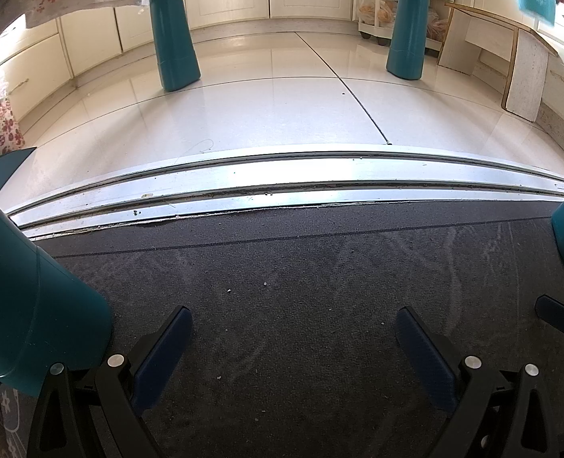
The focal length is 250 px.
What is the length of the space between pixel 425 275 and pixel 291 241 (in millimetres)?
77

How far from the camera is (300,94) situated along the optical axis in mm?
278

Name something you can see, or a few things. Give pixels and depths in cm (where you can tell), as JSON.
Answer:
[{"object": "metal door track", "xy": [274, 187], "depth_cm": 16.5}, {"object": "white tiled floor", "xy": [253, 98], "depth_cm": 27.3}, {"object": "dark grey carpet", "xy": [294, 299], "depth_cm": 11.4}, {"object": "leaning board", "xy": [526, 79]}]

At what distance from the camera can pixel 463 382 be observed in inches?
1.90

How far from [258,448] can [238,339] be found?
0.169ft

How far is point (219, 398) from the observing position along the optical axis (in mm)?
86

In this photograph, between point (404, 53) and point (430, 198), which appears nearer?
point (430, 198)

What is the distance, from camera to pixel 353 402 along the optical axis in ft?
0.270

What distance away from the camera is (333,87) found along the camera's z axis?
0.984ft

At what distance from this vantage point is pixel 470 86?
0.431 meters

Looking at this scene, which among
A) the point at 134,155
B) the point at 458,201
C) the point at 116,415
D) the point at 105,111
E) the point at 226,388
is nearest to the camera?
the point at 116,415

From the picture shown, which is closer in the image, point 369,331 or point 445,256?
point 369,331

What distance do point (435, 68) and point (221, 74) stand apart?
0.600 meters

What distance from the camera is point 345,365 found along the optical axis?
0.093 m

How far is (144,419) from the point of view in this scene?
2.95 inches

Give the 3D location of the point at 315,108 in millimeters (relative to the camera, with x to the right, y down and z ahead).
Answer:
(36, -134, 251)

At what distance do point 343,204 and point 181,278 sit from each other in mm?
107

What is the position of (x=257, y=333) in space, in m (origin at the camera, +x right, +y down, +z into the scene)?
(-0.011, 0.047, 0.105)
